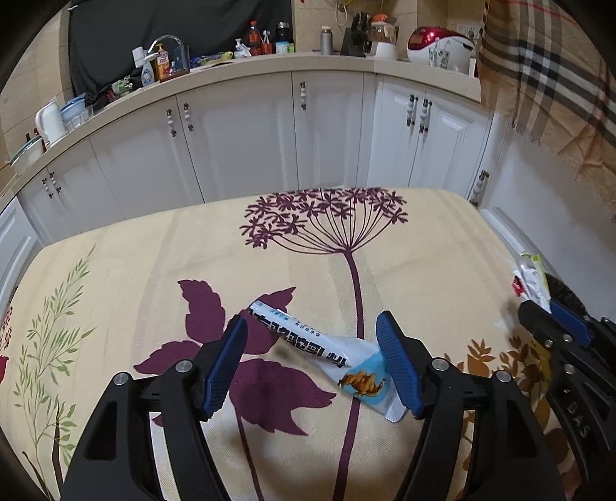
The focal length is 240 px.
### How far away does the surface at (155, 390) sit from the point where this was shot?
6.3 centimeters

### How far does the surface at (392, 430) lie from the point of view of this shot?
10.1 centimeters

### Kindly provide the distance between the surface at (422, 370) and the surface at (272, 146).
97.3 centimeters

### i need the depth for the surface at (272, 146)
88.3 centimeters

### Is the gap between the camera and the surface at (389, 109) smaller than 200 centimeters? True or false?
true

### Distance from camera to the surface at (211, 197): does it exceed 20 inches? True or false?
true

